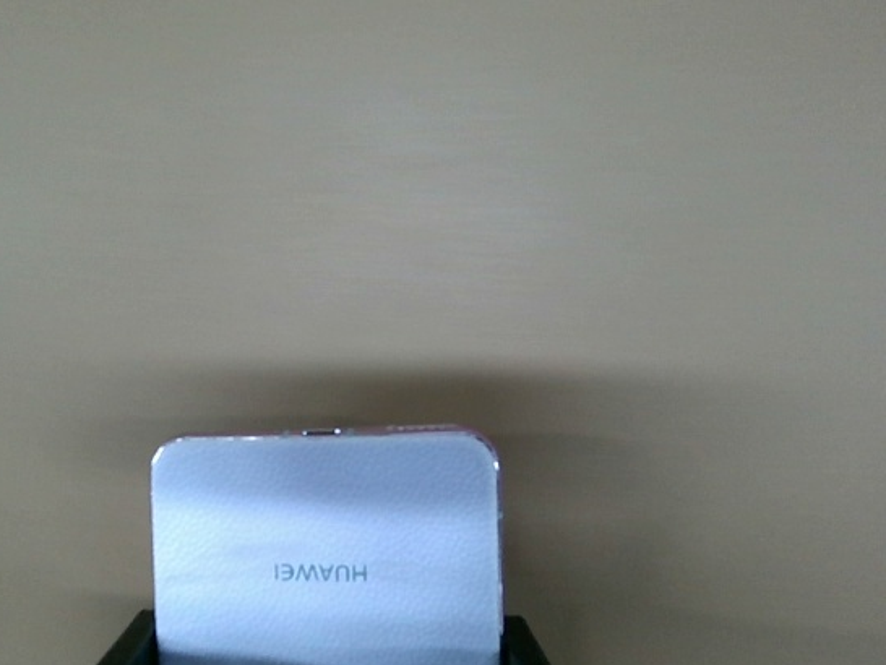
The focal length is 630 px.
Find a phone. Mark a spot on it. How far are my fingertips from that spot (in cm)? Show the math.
Where the fingertips would meet: at (332, 634), depth ≈ 16.4 cm
Phone: at (328, 599), depth ≈ 12.4 cm
Ahead = object depth - fingertip depth = 12.4 - 16.4 = -4.0 cm
Right of the fingertips ≈ 0.2 cm
Down from the fingertips ≈ -2.2 cm
Straight-line distance = sqrt(ahead^2 + right^2 + down^2) = sqrt((-4.0)^2 + 0.2^2 + (-2.2)^2) = 4.6 cm
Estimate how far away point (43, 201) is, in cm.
16.8
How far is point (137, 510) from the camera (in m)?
0.177
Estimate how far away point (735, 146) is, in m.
0.152
